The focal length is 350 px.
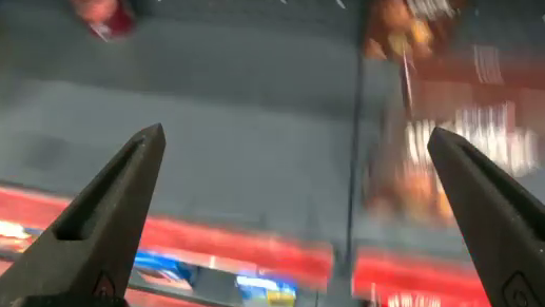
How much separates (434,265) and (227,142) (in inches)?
8.56

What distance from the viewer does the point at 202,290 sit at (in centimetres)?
63.7

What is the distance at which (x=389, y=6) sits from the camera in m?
0.36

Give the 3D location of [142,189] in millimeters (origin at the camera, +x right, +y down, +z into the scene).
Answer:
(-38, 10, 101)

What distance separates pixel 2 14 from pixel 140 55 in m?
0.26

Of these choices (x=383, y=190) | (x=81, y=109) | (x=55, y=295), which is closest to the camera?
(x=55, y=295)

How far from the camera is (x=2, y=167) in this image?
34.8 cm

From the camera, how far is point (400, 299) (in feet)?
0.98

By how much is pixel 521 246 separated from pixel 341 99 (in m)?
0.32

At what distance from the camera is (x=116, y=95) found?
40.0 cm

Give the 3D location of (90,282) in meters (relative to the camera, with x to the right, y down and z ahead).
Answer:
(-0.037, 0.026, 0.071)

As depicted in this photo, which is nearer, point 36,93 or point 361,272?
point 361,272

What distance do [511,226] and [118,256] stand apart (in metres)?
0.09

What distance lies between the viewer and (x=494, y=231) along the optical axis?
86 mm

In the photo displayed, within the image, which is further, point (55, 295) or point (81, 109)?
point (81, 109)

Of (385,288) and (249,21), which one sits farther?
(249,21)

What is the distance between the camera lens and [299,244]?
0.29m

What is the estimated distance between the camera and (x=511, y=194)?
3.46 inches

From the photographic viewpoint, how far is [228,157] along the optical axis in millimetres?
345

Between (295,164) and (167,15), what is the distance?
0.977ft

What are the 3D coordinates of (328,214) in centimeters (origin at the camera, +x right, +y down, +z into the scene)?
(4.9, 5.4, 30.6)

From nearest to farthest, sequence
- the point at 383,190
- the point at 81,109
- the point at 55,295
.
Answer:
the point at 55,295
the point at 383,190
the point at 81,109
